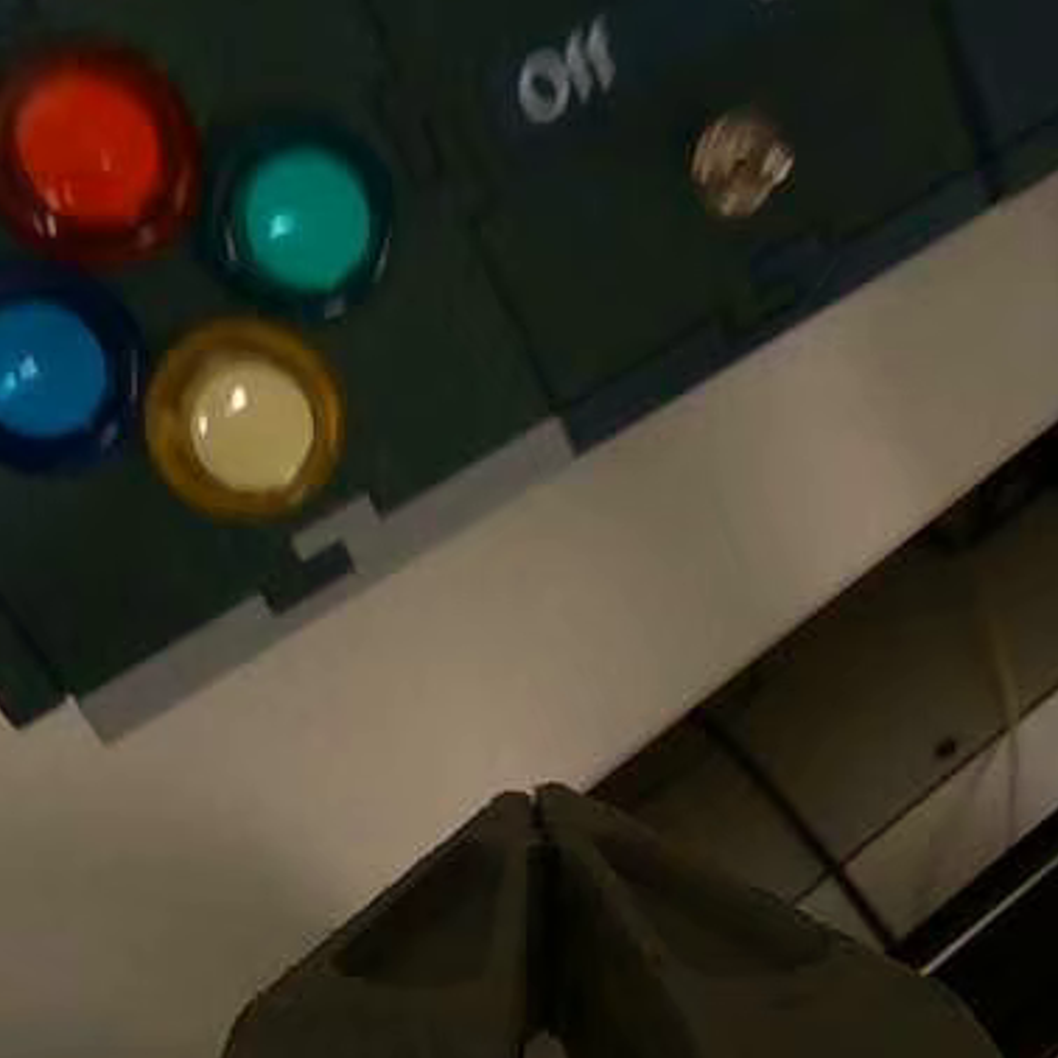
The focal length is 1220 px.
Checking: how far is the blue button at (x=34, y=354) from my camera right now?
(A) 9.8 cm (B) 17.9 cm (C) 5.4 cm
B
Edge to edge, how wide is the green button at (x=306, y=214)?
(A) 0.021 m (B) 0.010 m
A
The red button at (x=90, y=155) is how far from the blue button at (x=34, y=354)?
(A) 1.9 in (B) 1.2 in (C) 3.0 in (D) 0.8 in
B
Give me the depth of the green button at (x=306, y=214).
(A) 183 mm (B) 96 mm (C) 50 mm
A
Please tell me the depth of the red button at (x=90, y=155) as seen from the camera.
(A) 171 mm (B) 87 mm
A
